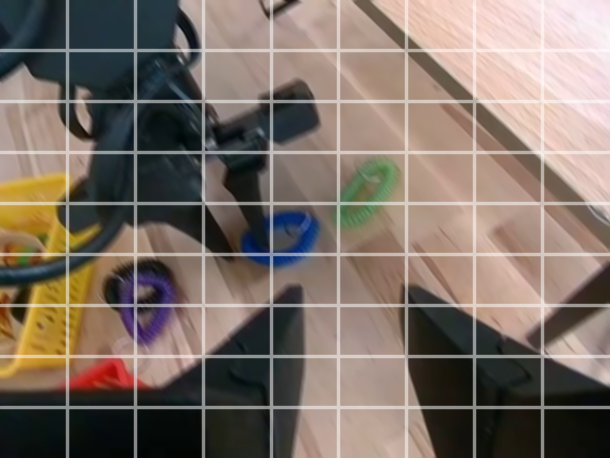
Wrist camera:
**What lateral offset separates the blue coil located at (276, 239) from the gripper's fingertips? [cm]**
Left by 4.6 centimeters.

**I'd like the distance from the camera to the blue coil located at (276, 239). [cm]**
32.4 centimeters.

